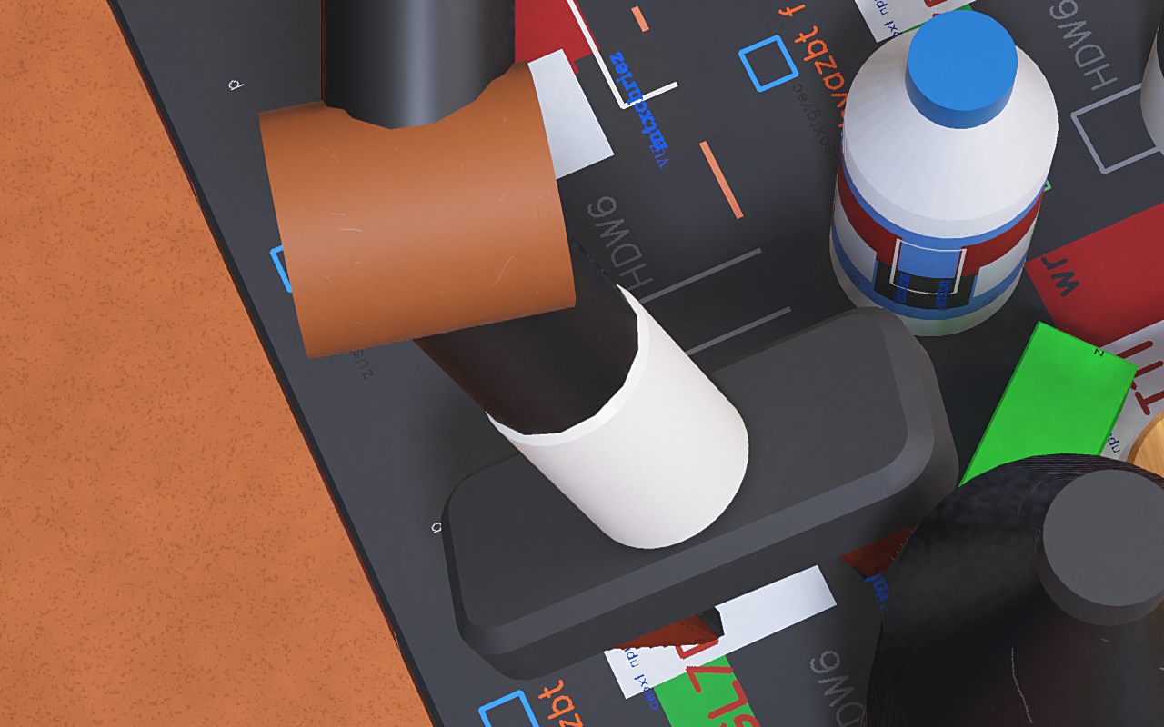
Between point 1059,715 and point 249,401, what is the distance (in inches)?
46.16

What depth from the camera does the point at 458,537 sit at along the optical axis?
36.82 inches

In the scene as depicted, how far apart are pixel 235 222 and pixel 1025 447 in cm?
25.7

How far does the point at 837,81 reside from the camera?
113.3 cm

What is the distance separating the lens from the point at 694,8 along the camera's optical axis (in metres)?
1.143

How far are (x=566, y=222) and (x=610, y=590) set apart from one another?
0.773 feet

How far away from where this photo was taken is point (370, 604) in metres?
1.893

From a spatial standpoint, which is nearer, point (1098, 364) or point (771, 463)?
point (771, 463)

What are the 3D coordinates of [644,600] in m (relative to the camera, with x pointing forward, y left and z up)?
(0.907, -0.016, -0.060)

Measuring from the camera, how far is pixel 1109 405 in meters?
1.052

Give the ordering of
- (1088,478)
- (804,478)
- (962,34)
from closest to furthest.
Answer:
(1088,478), (804,478), (962,34)

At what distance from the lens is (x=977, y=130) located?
0.995 meters

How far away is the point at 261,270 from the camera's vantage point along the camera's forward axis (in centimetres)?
111.6

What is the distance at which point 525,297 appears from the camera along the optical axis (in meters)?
0.800

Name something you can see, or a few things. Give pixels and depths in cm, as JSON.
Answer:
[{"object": "bottle", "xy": [941, 174], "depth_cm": 100.4}]

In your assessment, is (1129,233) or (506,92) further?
(1129,233)

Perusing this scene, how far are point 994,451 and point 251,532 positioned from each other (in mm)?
911

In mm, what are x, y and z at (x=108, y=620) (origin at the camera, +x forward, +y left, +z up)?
(1893, 249, -135)
